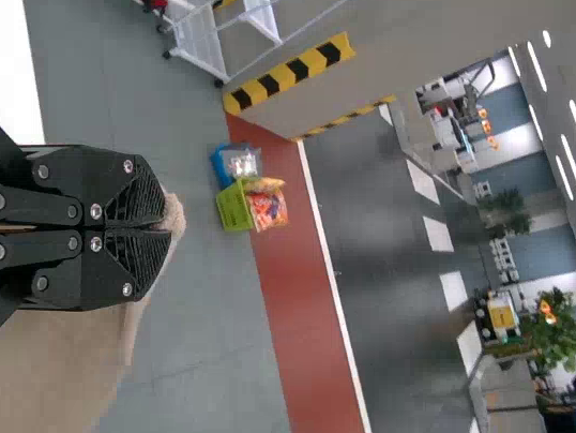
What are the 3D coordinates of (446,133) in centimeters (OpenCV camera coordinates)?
(306.2, -160.3, 799.8)

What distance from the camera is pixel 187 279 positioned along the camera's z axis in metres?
1.80

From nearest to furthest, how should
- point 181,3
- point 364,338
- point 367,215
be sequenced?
point 181,3 < point 364,338 < point 367,215

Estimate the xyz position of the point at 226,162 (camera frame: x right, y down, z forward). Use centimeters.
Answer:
(-31.1, -27.5, 217.4)

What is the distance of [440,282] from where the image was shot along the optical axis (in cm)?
598.2

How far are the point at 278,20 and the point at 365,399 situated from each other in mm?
2479

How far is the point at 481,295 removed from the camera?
902.8 cm

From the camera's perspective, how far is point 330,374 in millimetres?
2568

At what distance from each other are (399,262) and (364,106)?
2.28 m

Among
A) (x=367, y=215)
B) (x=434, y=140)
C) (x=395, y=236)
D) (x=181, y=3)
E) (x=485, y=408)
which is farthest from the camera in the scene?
(x=434, y=140)

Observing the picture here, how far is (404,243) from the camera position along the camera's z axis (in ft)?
16.20

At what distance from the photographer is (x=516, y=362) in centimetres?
851.1

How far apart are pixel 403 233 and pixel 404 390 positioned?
6.648ft

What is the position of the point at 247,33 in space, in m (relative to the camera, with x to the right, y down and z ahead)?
(-0.221, -1.016, 2.371)

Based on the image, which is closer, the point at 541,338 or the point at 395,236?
the point at 395,236

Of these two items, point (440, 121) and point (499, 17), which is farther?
point (440, 121)

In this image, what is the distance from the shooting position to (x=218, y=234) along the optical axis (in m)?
2.07

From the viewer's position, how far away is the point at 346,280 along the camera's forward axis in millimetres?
3193

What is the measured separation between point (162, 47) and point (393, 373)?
2931 mm

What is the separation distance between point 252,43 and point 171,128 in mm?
730

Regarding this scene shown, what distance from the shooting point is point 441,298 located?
226.43 inches

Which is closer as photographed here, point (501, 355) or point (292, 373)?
point (292, 373)

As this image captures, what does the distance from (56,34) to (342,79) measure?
1.38 metres
